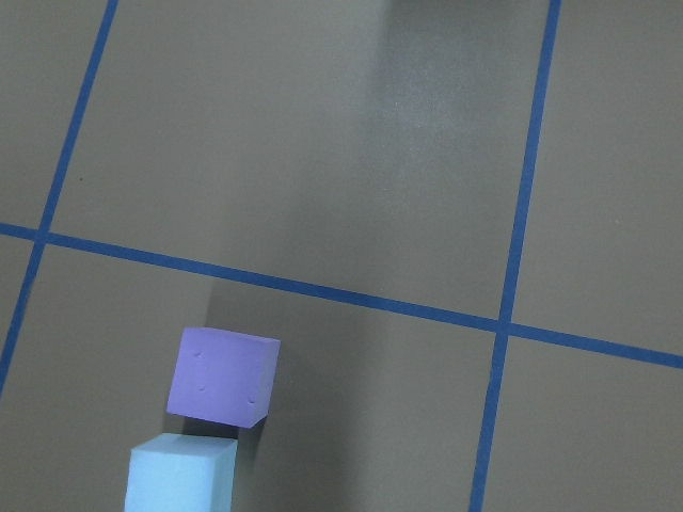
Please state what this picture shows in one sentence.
The picture shows a purple block and a light blue block near each other on a grey surface marked with dark blue grid lines.
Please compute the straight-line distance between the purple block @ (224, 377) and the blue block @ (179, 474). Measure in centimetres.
Roughly 7.0 cm.
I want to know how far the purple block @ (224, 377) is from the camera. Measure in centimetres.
Roughly 34.6 cm.
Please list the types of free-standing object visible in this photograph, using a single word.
Blocks
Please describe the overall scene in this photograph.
A purple block and a light blue block sit close together on a flat grey surface, towards the lower left of the view. Dark blue lines cross the surface in a grid pattern. The light blue block is partly cut off by the bottom edge of the picture.
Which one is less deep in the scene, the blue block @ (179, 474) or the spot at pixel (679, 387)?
The blue block @ (179, 474).
